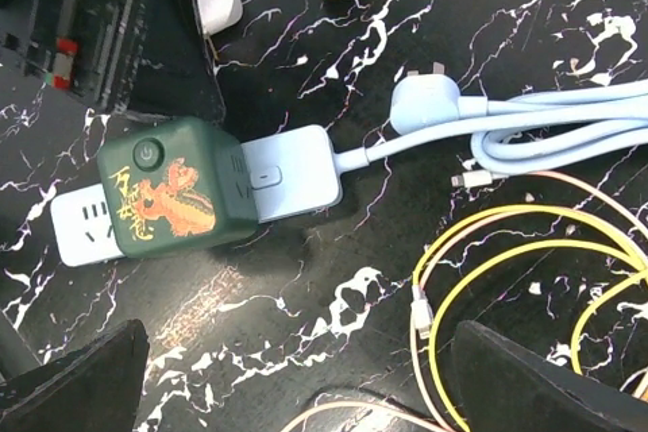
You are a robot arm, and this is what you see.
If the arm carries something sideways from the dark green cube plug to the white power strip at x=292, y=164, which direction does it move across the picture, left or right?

right

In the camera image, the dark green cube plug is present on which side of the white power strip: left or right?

left

